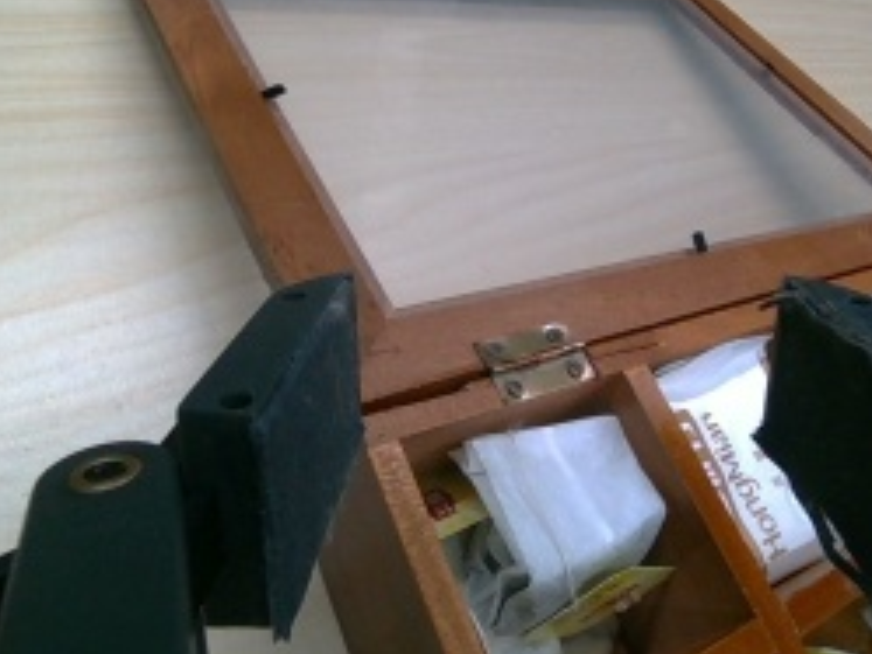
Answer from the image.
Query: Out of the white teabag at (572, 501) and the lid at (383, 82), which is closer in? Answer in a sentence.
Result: The white teabag at (572, 501) and the lid at (383, 82) differ in depth, and the closer of them is the white teabag.
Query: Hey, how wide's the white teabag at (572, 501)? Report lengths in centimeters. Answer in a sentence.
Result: The true width of the white teabag at (572, 501) is 3.9 cm.
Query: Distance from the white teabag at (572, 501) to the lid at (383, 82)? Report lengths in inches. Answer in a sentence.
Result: The real-world distance between the lid at (383, 82) and the white teabag at (572, 501) is approximately 6.2 in.
